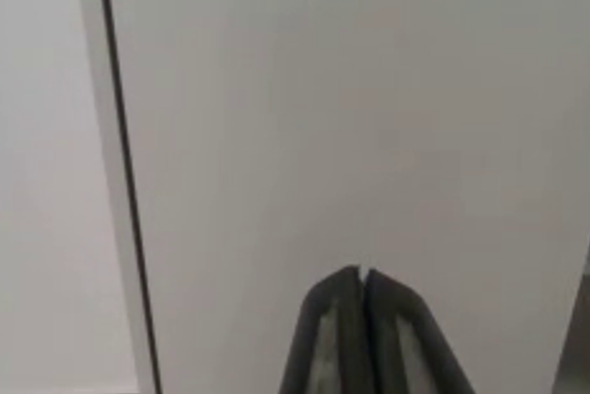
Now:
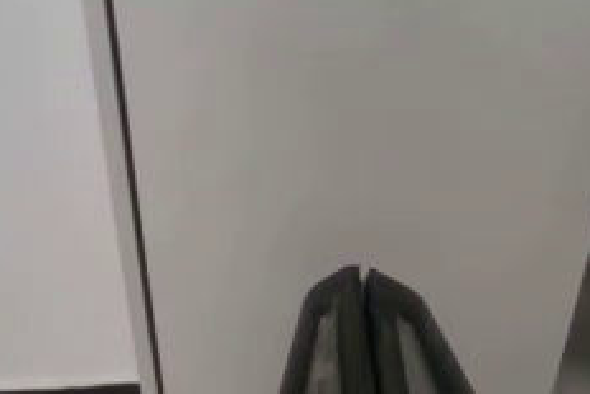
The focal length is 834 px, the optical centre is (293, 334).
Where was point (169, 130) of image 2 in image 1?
[174, 161]
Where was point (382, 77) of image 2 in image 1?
[381, 110]
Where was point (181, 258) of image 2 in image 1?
[185, 283]
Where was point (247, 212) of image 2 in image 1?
[250, 238]
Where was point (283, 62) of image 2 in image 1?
[285, 96]
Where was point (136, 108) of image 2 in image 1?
[142, 140]
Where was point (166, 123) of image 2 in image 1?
[171, 154]
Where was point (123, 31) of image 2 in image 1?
[130, 67]
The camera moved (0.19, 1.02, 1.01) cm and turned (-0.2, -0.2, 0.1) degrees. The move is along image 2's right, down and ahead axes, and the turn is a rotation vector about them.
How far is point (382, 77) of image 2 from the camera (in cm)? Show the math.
Same point in image 1: (381, 110)
Lens distortion: small
With the camera's turn undone = (381, 110) rotated by (0.2, 0.2, -0.1) degrees = (384, 107)
Parallax in y = 107 - 77 = 30 px
Pixels from centre = 107 - 334 = -227 px
Depth = (focal length * move down - pixels from centre * move ahead) / parallax = (834 * 1.02 - (-227) * 1.01) / 30 = (850.68 - (-229.27)) / 30 = 1079.95 / 30 = 36.0 cm
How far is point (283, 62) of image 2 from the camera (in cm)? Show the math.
Same point in image 1: (285, 96)
Lens distortion: small
With the camera's turn undone = (285, 96) rotated by (0.2, 0.2, -0.1) degrees = (287, 93)
Parallax in y = 93 - 62 = 31 px
Pixels from centre = 93 - 334 = -241 px
Depth = (focal length * move down - pixels from centre * move ahead) / parallax = (834 * 1.02 - (-241) * 1.01) / 31 = (850.68 - (-243.41)) / 31 = 1094.09 / 31 = 35.3 cm
